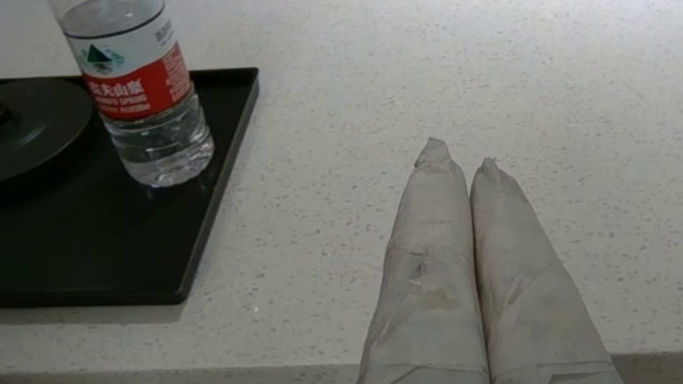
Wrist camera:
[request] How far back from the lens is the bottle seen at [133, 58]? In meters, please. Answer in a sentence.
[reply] The bottle seen at [133, 58] lies at roughly 0.405 m from the camera.
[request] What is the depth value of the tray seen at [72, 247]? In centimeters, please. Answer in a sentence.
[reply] The tray seen at [72, 247] lies at roughly 43.5 cm from the camera.
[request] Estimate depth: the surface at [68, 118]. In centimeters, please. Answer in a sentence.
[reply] The camera sees the surface at [68, 118] at a depth of 52.3 cm.
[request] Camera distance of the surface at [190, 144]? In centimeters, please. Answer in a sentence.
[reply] In this image, the depth of the surface at [190, 144] is roughly 45.7 cm.
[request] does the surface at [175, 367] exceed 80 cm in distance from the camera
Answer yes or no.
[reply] No
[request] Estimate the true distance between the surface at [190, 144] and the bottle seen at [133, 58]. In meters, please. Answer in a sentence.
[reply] A straight line from the surface at [190, 144] to the bottle seen at [133, 58] would be 0.074 m long.
